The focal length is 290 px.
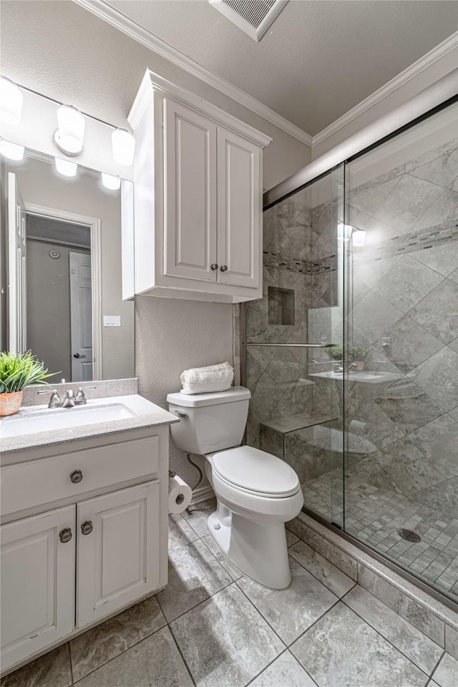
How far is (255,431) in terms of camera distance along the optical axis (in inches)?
78.7

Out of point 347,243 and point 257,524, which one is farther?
point 347,243

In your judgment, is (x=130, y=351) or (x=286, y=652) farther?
(x=130, y=351)

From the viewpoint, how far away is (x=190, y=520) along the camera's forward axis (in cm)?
169

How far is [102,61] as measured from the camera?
146cm

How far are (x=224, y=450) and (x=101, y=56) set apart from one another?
2139 mm

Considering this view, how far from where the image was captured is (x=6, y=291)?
1.27m

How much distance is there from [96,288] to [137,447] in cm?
87

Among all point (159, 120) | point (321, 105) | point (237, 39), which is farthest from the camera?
point (321, 105)

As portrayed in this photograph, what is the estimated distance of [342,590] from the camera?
4.09 feet

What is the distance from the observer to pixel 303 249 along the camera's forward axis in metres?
1.88

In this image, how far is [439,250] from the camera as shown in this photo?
1571 mm

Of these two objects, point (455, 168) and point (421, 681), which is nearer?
point (421, 681)

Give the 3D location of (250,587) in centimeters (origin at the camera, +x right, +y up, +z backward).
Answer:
(9, -106, -126)

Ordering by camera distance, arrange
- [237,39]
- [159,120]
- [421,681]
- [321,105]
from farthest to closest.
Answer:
[321,105]
[237,39]
[159,120]
[421,681]

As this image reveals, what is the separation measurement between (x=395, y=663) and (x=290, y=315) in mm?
1545

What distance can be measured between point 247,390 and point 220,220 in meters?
0.97

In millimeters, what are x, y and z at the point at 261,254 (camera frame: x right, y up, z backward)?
(189, 516, -1685)

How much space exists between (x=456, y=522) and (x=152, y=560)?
4.77 ft

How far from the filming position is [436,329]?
1.48 m

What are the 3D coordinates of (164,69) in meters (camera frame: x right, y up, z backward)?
(-0.36, 1.54, -1.63)

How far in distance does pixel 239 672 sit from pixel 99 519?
26.3 inches

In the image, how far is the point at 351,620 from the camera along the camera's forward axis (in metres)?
1.11
